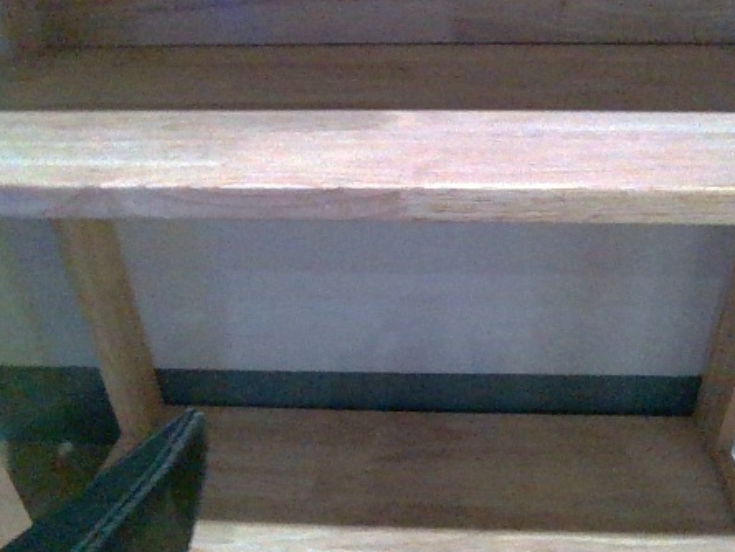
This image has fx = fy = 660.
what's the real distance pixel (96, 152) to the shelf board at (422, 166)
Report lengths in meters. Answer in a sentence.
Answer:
From pixel (96, 152) to the shelf board at (422, 166) it is 0.17 m.
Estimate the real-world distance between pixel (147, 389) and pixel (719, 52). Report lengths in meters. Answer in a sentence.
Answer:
Between pixel (147, 389) and pixel (719, 52), the distance is 0.66 m.
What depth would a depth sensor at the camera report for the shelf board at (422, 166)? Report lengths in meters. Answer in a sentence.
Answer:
The shelf board at (422, 166) has a depth from the camera of 0.30 m.
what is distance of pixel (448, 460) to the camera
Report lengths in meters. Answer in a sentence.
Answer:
In this image, the depth of pixel (448, 460) is roughly 0.70 m.
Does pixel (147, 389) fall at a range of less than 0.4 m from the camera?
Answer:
No
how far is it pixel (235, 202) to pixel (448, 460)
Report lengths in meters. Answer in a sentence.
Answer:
The vector from pixel (235, 202) to pixel (448, 460) has a length of 0.49 m.
